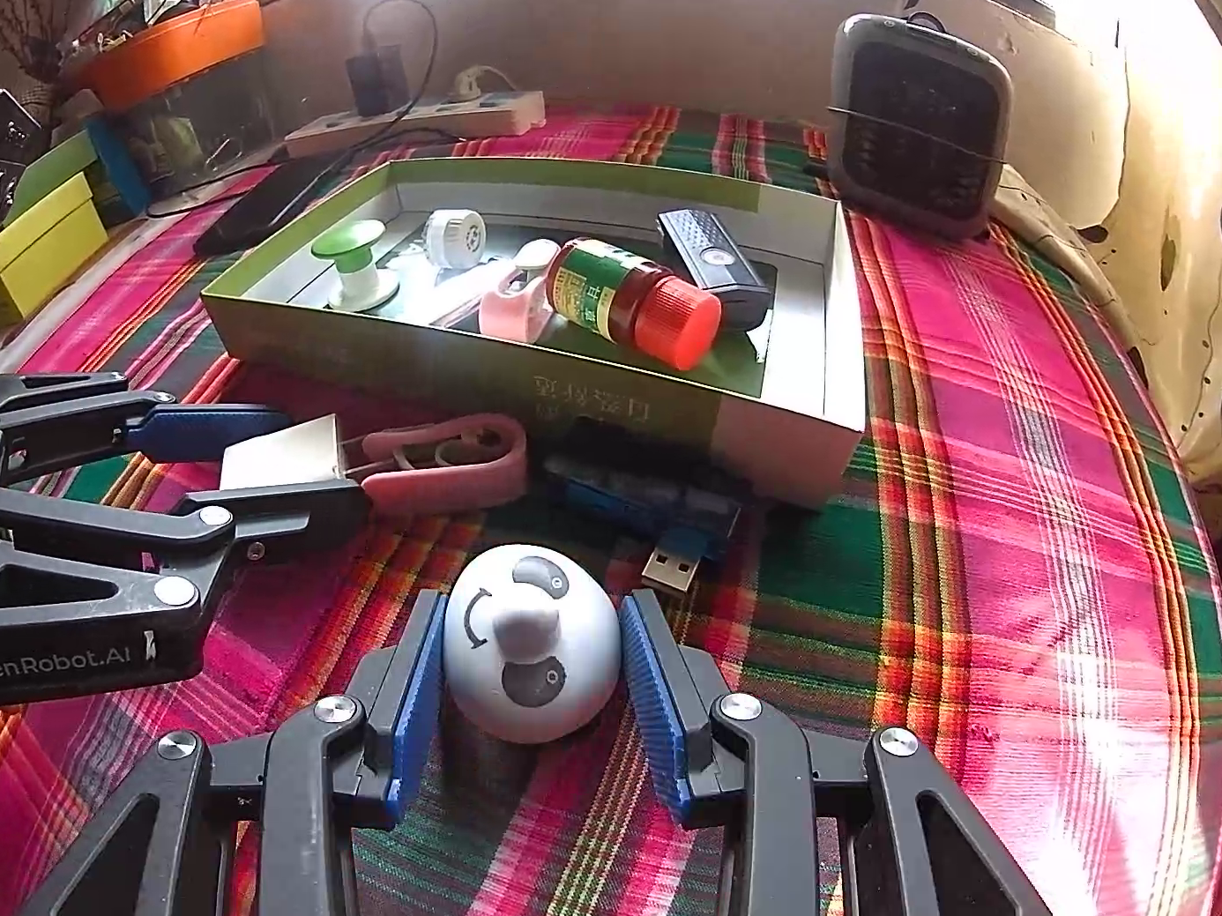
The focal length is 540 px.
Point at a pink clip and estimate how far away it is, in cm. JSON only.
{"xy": [463, 463], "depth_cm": 15.2}
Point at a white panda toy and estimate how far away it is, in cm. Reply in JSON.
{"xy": [532, 642], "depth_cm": 10.1}
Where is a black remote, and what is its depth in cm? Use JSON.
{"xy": [698, 249], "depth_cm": 18.9}
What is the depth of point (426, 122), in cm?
39.3
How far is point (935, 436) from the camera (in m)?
0.152
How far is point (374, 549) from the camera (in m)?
0.149
